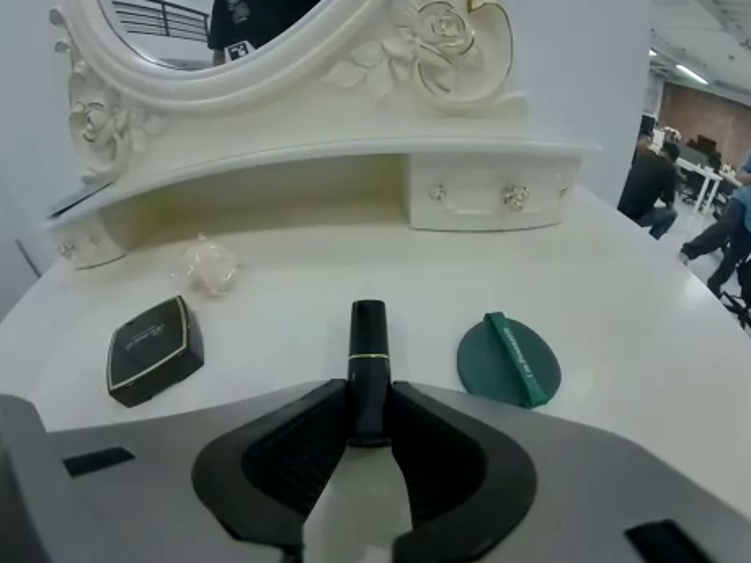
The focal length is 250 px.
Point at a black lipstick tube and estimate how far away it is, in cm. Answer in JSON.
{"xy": [368, 336], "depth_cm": 12.5}
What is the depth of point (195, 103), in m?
0.23
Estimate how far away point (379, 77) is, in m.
0.24
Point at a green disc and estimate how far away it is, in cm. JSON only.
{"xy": [510, 359], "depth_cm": 11.1}
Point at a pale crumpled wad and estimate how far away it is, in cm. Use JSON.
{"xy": [204, 268], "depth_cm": 16.6}
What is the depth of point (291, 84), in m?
0.24
